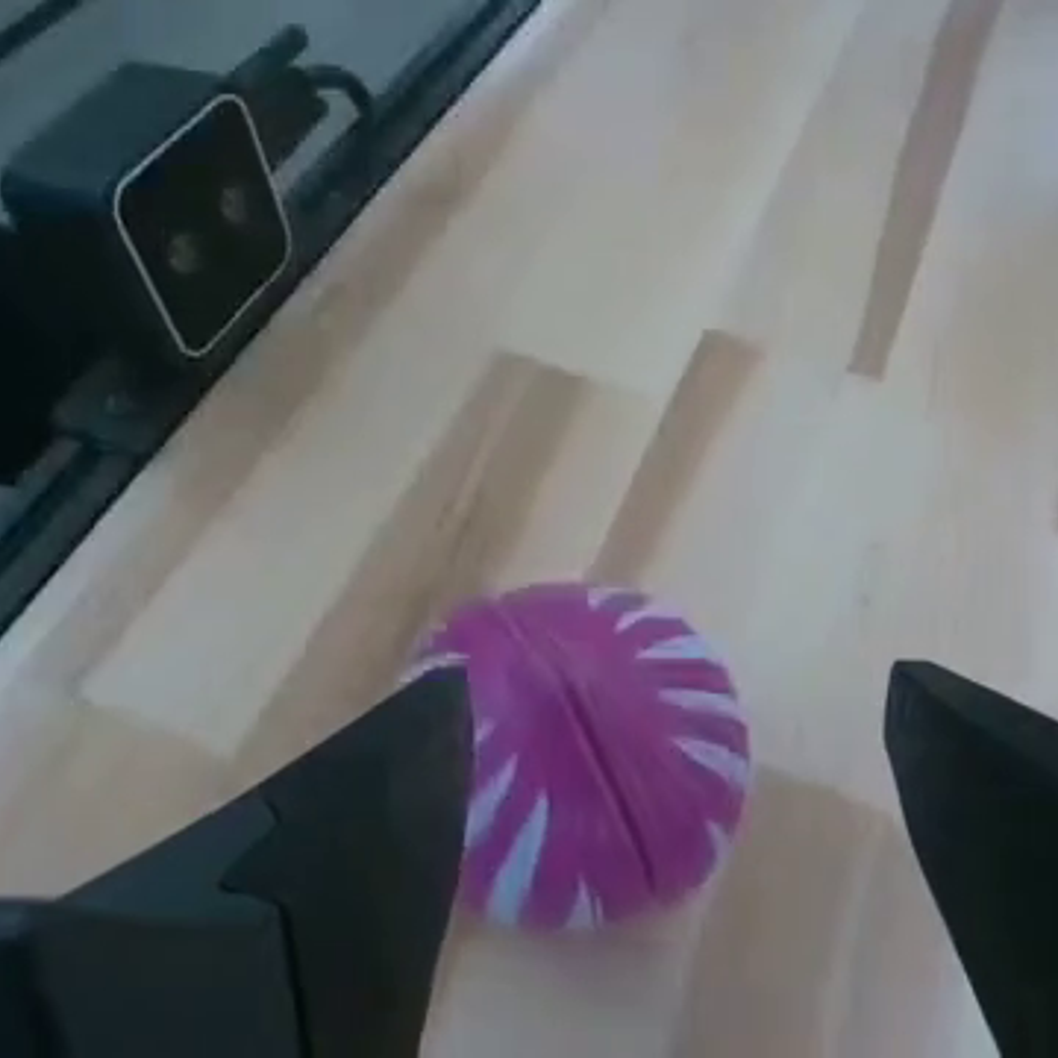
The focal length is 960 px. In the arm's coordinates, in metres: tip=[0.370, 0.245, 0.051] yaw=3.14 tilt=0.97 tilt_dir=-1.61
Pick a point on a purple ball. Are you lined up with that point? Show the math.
Purple ball: pixel (609, 774)
Where the gripper would land if lowered straight down: (661, 777)
Offset right in the picture ≈ -0.007 m
Offset up in the picture ≈ 0.000 m
Picture right, in the arm's axes = (cos(yaw), sin(yaw)) = (cos(3.14), sin(3.14)) = (-1.000, 0.002)
Picture up, in the arm's axes = (-sin(yaw), cos(yaw)) = (-0.002, -1.000)
Move = offset right · picture right + offset up · picture up = -0.007 · (-1.000, 0.002) + 0.000 · (-0.002, -1.000) = (0.007, 0.000) m
Goal = tip + move = (0.370, 0.245) + (0.007, 0.000) = (0.377, 0.245) m
Length of the move = √(0.007² + 0.000²) = 0.007 m
Lined up (within 0.02 m)? 0.007 < 0.02, so yes
